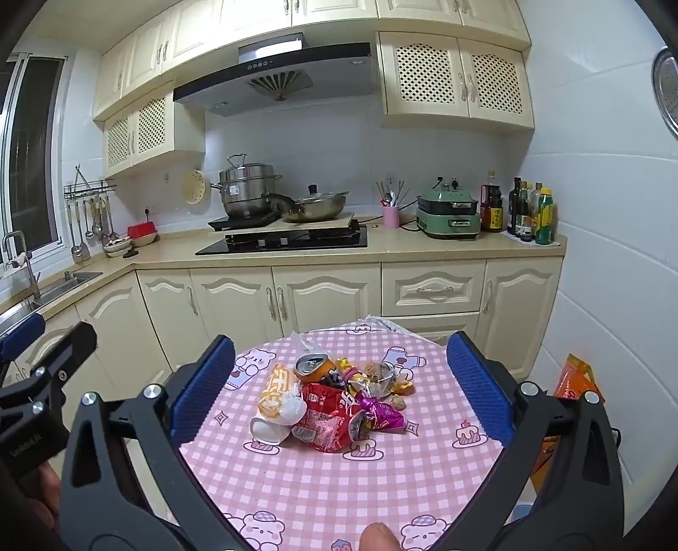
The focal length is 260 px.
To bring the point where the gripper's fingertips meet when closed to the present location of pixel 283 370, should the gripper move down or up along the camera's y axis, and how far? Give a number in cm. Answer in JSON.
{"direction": "down", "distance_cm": 12.4}

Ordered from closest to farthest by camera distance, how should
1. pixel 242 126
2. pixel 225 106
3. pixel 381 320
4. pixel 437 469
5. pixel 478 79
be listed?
pixel 437 469
pixel 381 320
pixel 478 79
pixel 225 106
pixel 242 126

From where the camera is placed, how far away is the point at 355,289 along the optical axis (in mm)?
960

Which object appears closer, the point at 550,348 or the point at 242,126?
the point at 550,348

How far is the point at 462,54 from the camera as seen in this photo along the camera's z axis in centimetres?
83.4

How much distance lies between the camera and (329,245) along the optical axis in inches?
40.80

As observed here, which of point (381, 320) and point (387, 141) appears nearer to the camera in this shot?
point (381, 320)

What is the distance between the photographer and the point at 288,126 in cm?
132.9

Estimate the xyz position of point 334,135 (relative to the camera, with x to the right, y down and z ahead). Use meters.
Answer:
(-0.033, -0.687, 1.322)

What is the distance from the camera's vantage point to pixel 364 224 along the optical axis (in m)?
1.373

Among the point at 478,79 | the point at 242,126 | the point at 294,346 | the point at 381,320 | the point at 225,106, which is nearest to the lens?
the point at 294,346

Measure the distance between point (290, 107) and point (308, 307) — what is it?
3.637ft

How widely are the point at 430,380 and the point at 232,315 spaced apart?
2.970 feet

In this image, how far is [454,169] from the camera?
1.301 meters

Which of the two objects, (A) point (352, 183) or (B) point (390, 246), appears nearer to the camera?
(B) point (390, 246)

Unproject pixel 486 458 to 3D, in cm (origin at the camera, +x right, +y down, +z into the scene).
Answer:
(19.6, 26.7, 23.6)

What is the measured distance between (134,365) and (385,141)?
182.7 centimetres

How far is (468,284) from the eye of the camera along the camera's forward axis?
91.1cm

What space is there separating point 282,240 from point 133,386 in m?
1.139

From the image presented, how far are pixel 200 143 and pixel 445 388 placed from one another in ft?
5.627

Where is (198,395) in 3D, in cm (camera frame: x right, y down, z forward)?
(-5.3, 5.0, 7.8)

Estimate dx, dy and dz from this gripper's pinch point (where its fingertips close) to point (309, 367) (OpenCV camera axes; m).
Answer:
(-0.046, 0.119, 0.232)

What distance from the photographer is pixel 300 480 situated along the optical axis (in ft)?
0.809

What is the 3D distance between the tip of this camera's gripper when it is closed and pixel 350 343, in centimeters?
44.8

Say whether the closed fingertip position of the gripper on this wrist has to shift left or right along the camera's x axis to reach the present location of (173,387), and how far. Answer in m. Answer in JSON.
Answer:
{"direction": "left", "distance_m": 0.061}

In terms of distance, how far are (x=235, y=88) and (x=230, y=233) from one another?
2.273 ft

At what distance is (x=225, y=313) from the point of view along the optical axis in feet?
3.480
